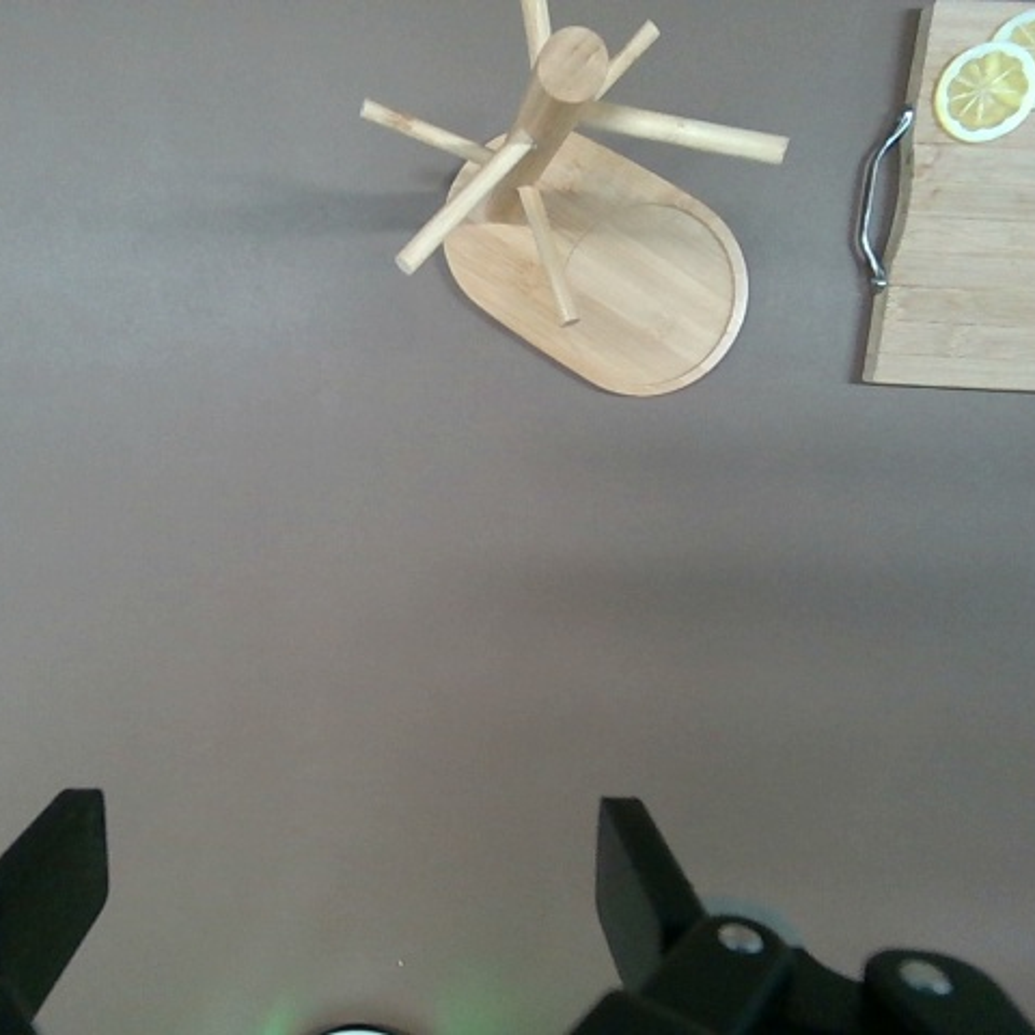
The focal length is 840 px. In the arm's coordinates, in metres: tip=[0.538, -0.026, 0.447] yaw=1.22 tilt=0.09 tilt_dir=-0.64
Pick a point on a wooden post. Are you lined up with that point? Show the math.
Wooden post: at (574, 59)
Where the gripper would land: (406, 507)
Offset right in the image: about 0.068 m
Offset up in the image: about 0.197 m
Image right, in the arm's axes = (cos(yaw), sin(yaw)) = (cos(1.22), sin(1.22)) = (0.344, 0.939)
Image up, in the arm's axes = (-sin(yaw), cos(yaw)) = (-0.939, 0.344)
Move = offset right * image right + offset up * image up = 0.068 * (0.344, 0.939) + 0.197 * (-0.939, 0.344) = (-0.162, 0.132) m
Goal = tip + move = (0.538, -0.026) + (-0.162, 0.132) = (0.376, 0.106) m
Length of the move = sqrt((-0.162)^2 + 0.132^2) = 0.209 m
Lined up (within 0.02 m)? 0.209 >= 0.02, so no
